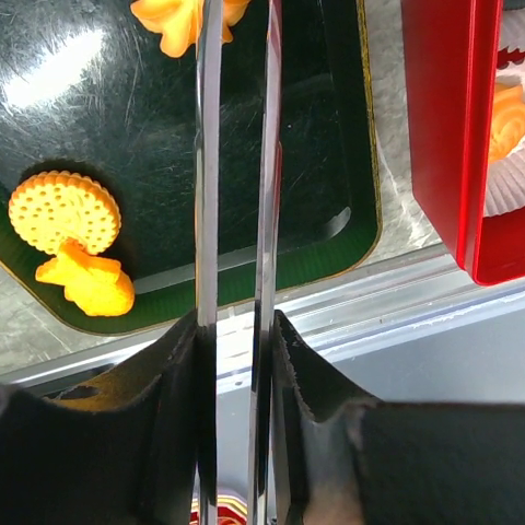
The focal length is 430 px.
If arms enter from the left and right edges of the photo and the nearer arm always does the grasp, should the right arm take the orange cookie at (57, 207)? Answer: no
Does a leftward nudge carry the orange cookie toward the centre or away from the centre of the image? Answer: away from the centre
